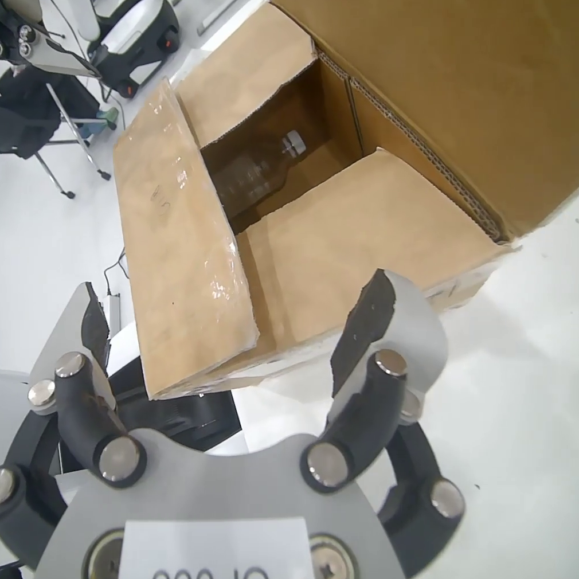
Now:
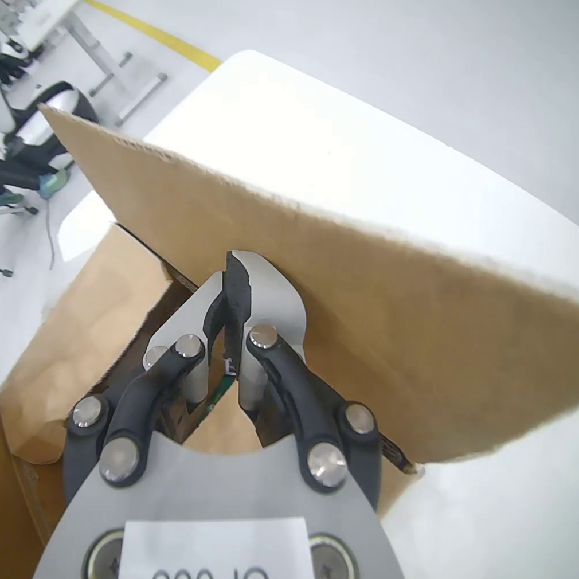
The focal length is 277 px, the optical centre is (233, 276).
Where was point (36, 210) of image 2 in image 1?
[114, 125]
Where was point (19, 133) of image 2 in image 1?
[103, 41]
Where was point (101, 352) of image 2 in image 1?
[231, 115]
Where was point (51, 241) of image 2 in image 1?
hidden
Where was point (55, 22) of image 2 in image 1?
out of view
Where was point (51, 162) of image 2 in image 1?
[131, 74]
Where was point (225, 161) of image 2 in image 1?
hidden
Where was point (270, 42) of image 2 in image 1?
out of view
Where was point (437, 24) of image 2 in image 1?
out of view
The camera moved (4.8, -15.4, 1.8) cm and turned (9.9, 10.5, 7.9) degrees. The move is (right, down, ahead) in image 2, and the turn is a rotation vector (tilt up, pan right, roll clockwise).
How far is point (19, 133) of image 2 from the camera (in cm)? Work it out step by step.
Match in image 1: (103, 41)
Lens distortion: too large to triangulate
Depth ~ 163.0 cm
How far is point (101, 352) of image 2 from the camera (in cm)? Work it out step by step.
Match in image 1: (231, 115)
Lens distortion: small
Corrected for the turn = (231, 115) rotated by (-9.9, -10.5, -7.9) degrees = (164, 176)
Disparity in y = 176 - 352 = -176 px
Pixels from centre = 176 - 276 = -100 px
Depth = (focal length * move down - pixels from centre * move ahead) / disparity = (277 * (-15.4) - (-100) * 1.8) / (-176) = (-4265.8 - (-180)) / (-176) = -4085.8 / (-176) = 23.2 cm
